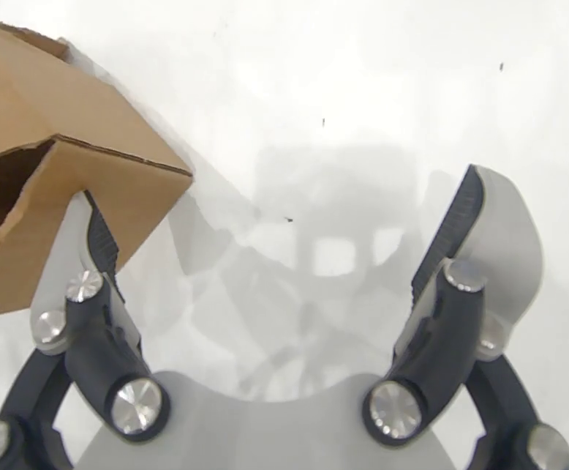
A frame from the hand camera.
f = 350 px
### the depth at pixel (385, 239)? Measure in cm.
It's about 15.6 centimetres away.

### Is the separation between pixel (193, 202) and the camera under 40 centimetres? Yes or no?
Yes.

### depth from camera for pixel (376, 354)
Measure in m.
The depth is 0.157 metres.

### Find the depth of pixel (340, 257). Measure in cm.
16.0 centimetres or so.

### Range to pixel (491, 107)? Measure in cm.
The camera is 14.5 centimetres from pixel (491, 107).

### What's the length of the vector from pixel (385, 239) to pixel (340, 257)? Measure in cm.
About 2.0 centimetres.

